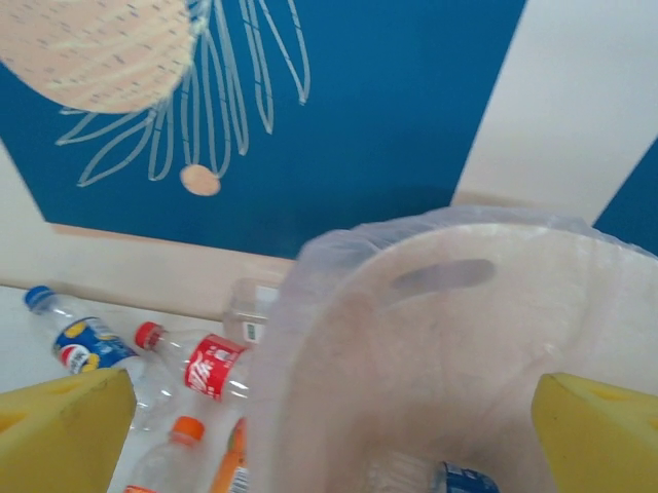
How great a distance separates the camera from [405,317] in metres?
0.27

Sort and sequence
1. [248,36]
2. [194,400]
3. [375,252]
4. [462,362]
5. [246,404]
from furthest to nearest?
[194,400]
[462,362]
[248,36]
[375,252]
[246,404]

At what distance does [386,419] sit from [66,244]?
40.1cm

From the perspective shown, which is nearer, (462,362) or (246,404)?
(246,404)

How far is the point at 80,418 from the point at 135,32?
295mm

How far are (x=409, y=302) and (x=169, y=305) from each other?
0.37 meters

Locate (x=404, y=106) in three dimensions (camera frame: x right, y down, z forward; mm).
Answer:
(57, -104, 298)

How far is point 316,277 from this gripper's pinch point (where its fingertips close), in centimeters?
9.7

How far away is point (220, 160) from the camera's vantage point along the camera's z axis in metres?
0.35

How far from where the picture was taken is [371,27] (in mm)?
264

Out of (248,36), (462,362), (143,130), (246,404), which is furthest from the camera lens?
(143,130)

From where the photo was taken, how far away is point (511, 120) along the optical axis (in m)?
0.29

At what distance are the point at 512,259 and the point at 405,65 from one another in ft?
0.49

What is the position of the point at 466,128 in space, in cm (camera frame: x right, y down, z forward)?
(10.5, -8.9, 30.4)

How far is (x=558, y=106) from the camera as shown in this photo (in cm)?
28.3

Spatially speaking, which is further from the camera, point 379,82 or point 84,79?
point 84,79

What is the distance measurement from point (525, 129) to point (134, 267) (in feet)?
1.41

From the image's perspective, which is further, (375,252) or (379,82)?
(379,82)

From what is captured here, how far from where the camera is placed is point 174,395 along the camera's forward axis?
41.7cm

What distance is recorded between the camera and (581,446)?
77mm

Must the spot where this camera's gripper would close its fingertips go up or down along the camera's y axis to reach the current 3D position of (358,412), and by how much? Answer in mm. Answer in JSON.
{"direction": "down", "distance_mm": 94}

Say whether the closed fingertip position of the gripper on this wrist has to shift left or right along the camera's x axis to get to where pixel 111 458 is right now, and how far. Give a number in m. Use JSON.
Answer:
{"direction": "left", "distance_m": 0.049}

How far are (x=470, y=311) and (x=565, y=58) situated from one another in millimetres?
178

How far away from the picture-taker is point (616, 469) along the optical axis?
6.8 cm

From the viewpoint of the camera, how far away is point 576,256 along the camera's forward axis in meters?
0.24

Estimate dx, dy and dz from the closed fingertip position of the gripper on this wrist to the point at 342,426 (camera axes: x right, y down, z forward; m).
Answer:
(0.010, 0.098, 0.200)

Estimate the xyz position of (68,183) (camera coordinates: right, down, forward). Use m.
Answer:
(-0.256, -0.063, 0.397)
